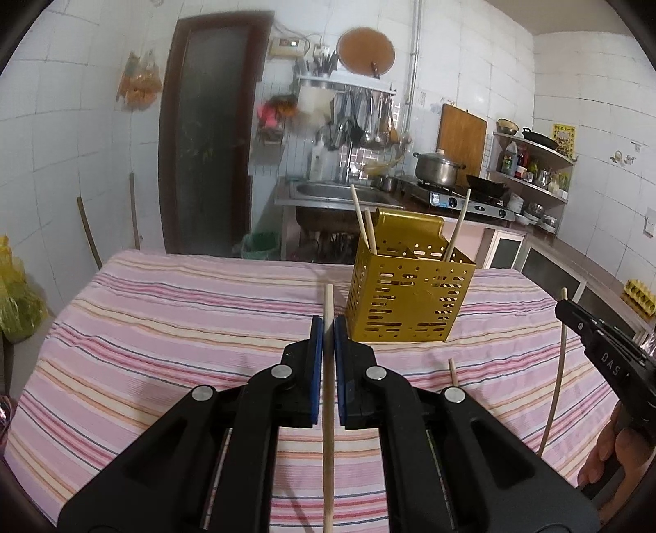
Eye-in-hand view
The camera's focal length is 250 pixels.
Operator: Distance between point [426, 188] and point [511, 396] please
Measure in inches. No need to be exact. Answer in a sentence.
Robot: The real-world distance between point [426, 188] and point [511, 396] is approximately 47in.
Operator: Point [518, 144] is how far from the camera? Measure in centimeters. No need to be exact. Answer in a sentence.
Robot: The camera sees point [518, 144] at a depth of 142cm.
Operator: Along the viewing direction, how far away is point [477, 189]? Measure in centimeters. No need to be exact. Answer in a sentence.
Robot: Point [477, 189] appears at a camera distance of 137cm.
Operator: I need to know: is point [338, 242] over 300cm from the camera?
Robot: No
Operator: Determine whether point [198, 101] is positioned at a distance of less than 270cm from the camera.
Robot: Yes
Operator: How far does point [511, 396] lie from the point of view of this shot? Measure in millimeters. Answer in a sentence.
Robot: In this image, the depth of point [511, 396] is roughly 237mm.
